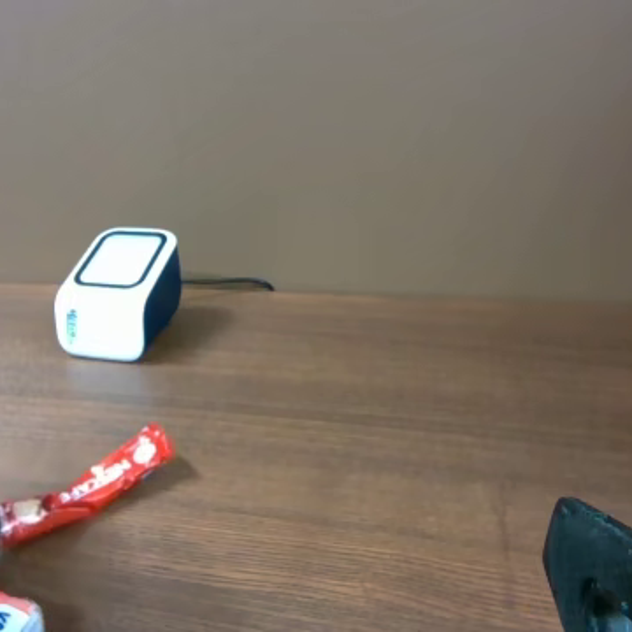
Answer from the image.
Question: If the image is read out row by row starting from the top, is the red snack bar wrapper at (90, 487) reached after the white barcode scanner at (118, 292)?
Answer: Yes

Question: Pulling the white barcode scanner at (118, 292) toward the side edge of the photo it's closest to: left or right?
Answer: Left

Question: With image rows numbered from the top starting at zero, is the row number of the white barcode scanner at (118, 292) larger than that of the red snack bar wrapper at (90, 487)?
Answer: No

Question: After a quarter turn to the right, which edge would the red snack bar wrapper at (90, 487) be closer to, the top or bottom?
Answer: Top

